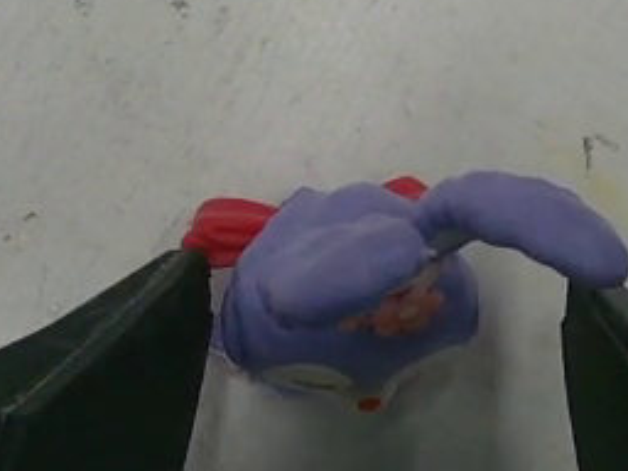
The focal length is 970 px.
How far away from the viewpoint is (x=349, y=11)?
7.43 inches

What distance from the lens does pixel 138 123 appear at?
17.9cm

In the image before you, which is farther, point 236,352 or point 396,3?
point 396,3

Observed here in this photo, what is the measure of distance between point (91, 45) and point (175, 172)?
29mm

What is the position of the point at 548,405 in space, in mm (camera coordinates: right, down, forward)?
(43, 31, 174)

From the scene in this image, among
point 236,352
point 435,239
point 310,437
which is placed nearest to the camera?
point 435,239

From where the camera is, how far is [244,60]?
0.184 metres

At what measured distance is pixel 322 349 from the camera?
121 mm

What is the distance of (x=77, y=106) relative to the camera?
178 mm

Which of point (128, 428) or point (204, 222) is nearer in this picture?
point (128, 428)

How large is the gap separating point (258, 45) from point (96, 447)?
0.331 ft

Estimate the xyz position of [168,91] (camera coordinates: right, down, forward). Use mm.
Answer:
(-27, -27, 181)

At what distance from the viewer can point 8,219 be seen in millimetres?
172

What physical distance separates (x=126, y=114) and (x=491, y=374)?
0.081 m

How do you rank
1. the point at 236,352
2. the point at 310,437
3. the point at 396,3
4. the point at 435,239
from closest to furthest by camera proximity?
the point at 435,239 < the point at 236,352 < the point at 310,437 < the point at 396,3

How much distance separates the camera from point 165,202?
0.176 meters

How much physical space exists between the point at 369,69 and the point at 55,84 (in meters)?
0.058

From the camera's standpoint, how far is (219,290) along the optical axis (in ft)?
0.521

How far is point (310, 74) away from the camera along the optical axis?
0.606 ft

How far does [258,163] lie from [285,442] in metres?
0.050

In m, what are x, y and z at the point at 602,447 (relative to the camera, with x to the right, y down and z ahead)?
(0.034, 0.025, 0.113)
